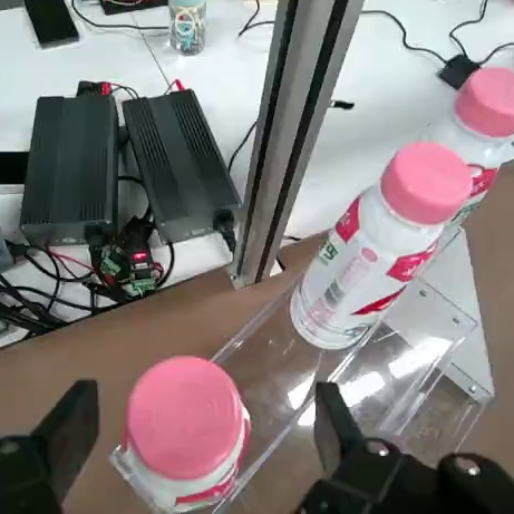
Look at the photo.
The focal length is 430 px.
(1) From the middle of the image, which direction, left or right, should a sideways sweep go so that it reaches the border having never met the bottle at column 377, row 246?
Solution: left
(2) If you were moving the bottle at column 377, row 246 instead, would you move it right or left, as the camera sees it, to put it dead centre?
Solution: left
